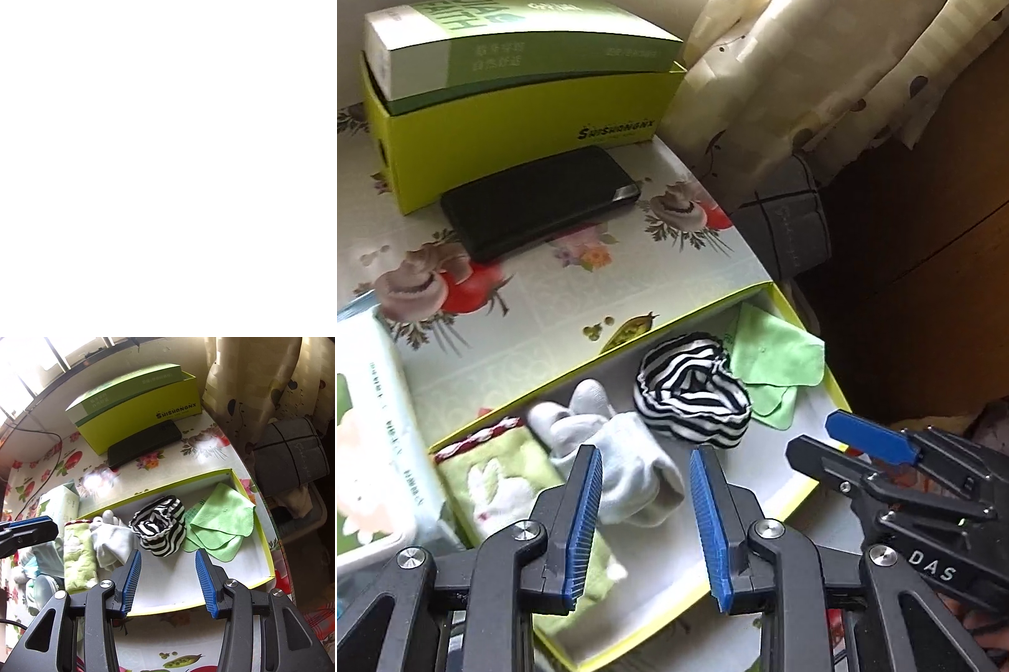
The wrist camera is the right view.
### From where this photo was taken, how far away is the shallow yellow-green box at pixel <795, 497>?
Close to 253 mm.

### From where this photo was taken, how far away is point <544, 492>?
Close to 93 mm.

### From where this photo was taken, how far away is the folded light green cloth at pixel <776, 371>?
Close to 313 mm.

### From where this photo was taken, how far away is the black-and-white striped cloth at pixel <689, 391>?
Close to 245 mm.

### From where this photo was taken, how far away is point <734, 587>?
Close to 65 mm.

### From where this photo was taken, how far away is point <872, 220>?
Close to 818 mm.

